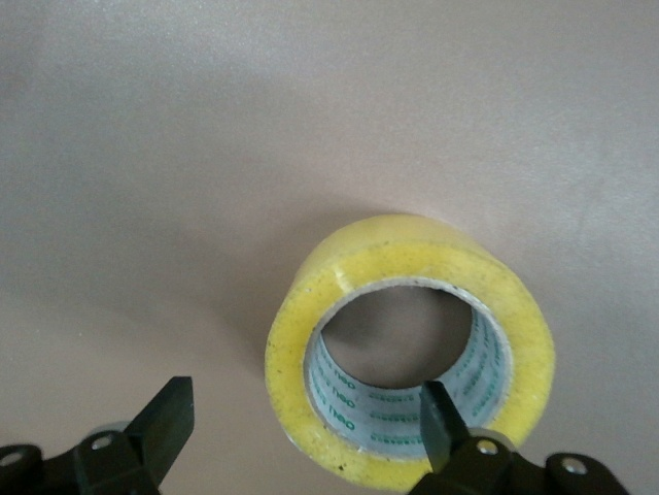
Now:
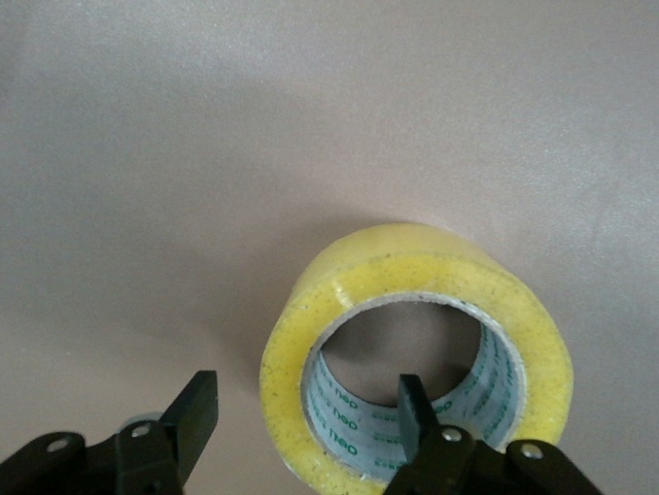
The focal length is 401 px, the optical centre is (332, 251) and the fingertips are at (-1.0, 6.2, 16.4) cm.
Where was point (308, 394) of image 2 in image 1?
[310, 372]
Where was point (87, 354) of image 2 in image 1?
[96, 335]
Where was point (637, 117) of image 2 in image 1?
[622, 117]
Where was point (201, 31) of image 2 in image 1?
[212, 28]
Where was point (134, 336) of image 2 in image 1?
[141, 318]
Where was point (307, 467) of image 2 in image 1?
[308, 440]
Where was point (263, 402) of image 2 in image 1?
[267, 378]
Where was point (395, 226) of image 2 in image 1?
[394, 216]
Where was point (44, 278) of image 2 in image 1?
[57, 262]
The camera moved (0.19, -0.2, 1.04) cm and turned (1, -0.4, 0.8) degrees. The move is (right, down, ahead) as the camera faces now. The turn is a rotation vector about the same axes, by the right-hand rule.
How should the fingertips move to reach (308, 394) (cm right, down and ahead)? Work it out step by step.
Same point in image 1: (310, 372)
Lens distortion: small
With the camera's turn undone = (310, 372) rotated by (-1, 0.4, -0.8) degrees = (314, 380)
Shift in y = 380 - 394 = -14 px
Pixels from centre = 380 - 251 = 129 px
Depth = (focal length * move down - pixels from centre * move ahead) / shift = (401 * (-0.2) - 129 * 1.04) / (-14) = (-80.2 - 134.16) / (-14) = -214.36 / (-14) = 15.3 cm
Right of the camera = (x - centre x) * depth / focal length = (308 - 332) * 15.3 / 401 = -0.9 cm
Down from the camera = (y - centre y) * depth / focal length = (394 - 251) * 15.3 / 401 = 5.5 cm
From the fingertips = (right, down, depth) - fingertips = (-0.9, 5.5, 15.3) - (-1.0, 6.2, 16.4) = (0.1, -0.7, -1.1) cm
Is that point where the fingertips would close? yes
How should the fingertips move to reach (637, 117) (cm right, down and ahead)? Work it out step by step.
Same point in image 1: (622, 117)
Lens distortion: small
With the camera's turn undone = (622, 117) rotated by (-1, 0.4, -0.8) degrees = (623, 120)
Shift in x = 623 - 637 = -14 px
Pixels from centre = 623 - 332 = 291 px
Depth = (focal length * move right - pixels from centre * move ahead) / shift = (401 * 0.19 - 291 * 1.04) / (-14) = (76.19 - 302.64) / (-14) = -226.45 / (-14) = 16.2 cm
Right of the camera: about 12.5 cm
Down from the camera: about -5.5 cm
From the fingertips = (right, down, depth) - fingertips = (12.5, -5.5, 16.2) - (-1.0, 6.2, 16.4) = (13.5, -11.7, -0.2) cm
Is that point where the fingertips would close? no
